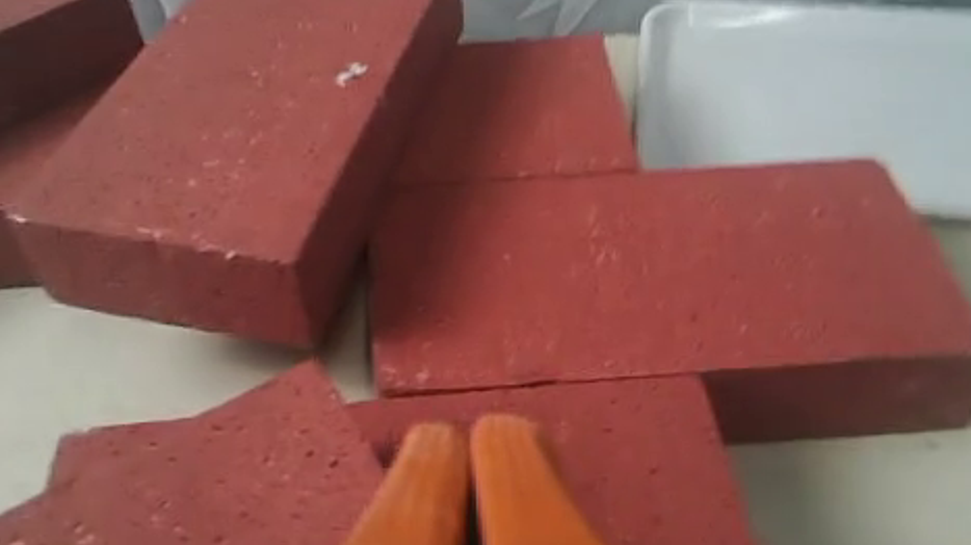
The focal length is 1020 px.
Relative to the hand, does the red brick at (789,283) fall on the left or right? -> right
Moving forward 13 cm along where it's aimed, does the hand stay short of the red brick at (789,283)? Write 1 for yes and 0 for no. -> 1
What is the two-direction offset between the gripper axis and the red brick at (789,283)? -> 12.9 cm right and 9.5 cm down
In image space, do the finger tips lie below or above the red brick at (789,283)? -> below
